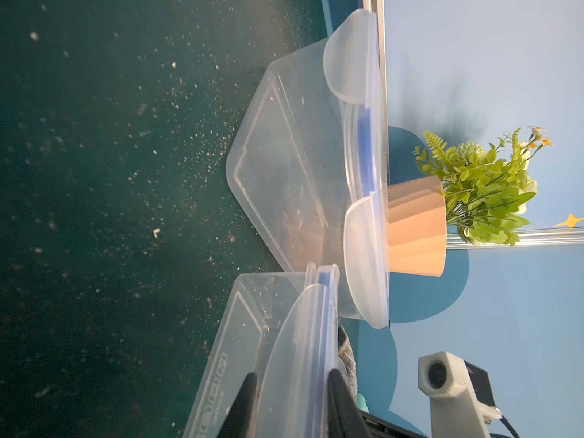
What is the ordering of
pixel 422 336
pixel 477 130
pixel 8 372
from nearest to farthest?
pixel 8 372 < pixel 477 130 < pixel 422 336

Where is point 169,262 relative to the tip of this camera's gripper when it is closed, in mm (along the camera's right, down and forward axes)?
(-52, -40, 14)

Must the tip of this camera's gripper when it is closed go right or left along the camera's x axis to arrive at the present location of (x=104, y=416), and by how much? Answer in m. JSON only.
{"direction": "left", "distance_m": 0.061}

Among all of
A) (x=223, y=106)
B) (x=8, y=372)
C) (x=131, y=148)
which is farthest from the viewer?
(x=223, y=106)

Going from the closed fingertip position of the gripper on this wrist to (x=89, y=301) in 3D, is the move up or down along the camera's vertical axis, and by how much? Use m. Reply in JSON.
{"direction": "up", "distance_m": 0.033}

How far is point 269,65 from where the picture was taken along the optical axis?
20.1cm

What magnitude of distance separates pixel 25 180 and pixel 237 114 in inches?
4.53

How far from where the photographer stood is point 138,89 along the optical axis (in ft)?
0.320

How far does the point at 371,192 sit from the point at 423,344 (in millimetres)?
685

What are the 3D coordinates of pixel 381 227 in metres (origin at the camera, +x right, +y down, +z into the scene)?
(0.051, 0.005, 0.142)

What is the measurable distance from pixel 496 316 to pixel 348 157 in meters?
0.781

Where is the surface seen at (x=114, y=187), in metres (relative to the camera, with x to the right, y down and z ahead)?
(-0.062, -0.010, 0.086)

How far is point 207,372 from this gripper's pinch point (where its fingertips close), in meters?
0.054

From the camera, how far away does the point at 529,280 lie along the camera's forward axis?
2.189 feet

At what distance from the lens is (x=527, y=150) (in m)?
0.413

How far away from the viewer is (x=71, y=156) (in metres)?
0.075

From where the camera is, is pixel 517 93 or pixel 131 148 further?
pixel 517 93

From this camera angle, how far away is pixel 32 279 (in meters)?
0.064

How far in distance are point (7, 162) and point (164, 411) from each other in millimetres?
97

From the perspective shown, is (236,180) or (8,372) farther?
(236,180)

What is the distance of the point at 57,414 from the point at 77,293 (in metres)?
0.032

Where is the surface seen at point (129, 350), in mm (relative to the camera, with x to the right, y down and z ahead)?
(-59, 45, 86)

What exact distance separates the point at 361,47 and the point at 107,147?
127 millimetres

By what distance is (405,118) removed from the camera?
569 mm

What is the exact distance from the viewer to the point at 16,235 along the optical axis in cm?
6.2

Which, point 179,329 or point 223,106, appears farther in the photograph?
point 223,106

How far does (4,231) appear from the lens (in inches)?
2.37
